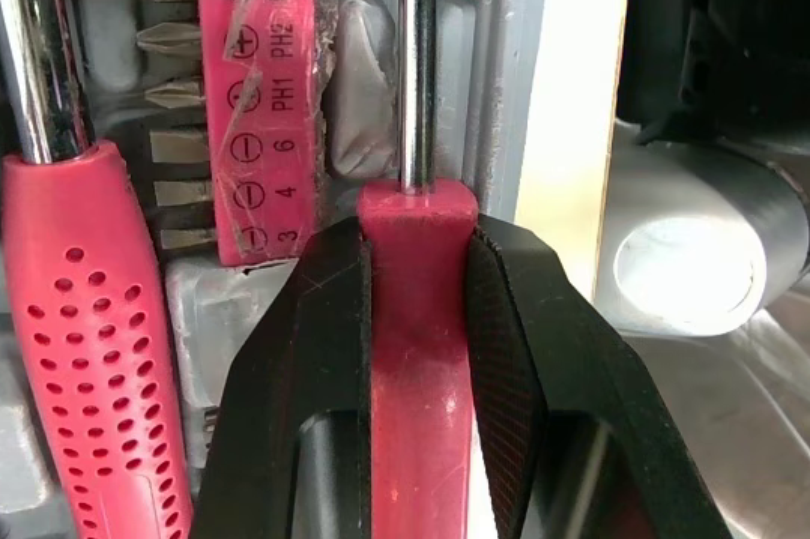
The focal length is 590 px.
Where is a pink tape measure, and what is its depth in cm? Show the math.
Pixel: (257, 6)
Edge pixels: (207, 110), (317, 106)
Size in pixels = sqrt((317 - 207)^2 + (110 - 106)^2) = 110 px
Physical size ≈ 1.6 cm
Depth = focal length * physical size / size in pixels = 590 * 1.6 / 110 = 8.6 cm
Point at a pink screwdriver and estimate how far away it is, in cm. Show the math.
Pixel: (80, 257)
Edge pixels: (4, 200), (128, 180)
Size in pixels = sqrt((128 - 4)^2 + (200 - 180)^2) = 126 px
Physical size ≈ 1.7 cm
Depth = focal length * physical size / size in pixels = 590 * 1.7 / 126 = 8.0 cm
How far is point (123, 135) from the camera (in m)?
0.09
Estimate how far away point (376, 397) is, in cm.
9.6
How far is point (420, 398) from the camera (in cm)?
9.5
